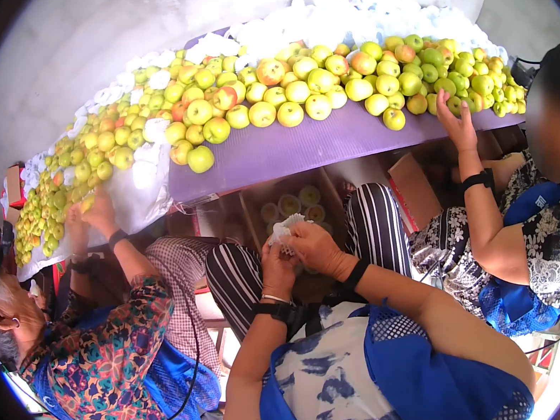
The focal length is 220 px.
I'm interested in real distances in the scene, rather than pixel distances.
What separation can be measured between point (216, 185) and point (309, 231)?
0.241 metres

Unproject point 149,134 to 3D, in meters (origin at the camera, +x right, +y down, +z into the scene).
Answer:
(-0.384, -0.218, 0.527)

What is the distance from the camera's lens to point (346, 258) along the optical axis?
38.9 cm

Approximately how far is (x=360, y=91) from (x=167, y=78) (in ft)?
2.092

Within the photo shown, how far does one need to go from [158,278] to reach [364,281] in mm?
411

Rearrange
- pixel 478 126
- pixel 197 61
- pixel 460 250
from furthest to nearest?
1. pixel 197 61
2. pixel 478 126
3. pixel 460 250

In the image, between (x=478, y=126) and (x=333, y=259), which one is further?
(x=478, y=126)

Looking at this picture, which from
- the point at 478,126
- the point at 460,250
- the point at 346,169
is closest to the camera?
the point at 460,250

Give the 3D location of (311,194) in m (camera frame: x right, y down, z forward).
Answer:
(0.122, -0.061, 0.849)

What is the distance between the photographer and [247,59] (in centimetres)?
56.9

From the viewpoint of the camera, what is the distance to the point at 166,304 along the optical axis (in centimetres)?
35.1

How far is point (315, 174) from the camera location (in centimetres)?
79.7

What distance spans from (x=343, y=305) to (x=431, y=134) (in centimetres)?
49.4

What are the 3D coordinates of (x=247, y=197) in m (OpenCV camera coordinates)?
(-0.107, -0.041, 0.718)

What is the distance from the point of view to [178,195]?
1.621ft

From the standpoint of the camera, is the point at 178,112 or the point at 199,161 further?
the point at 178,112

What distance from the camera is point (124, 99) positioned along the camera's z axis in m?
0.687

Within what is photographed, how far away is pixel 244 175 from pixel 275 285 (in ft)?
0.837

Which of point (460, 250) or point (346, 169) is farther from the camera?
point (346, 169)

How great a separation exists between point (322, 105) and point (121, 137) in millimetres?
639

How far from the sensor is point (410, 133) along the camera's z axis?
18.26 inches

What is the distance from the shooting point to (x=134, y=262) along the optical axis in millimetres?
371

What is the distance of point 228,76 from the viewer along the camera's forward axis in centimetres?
54.7
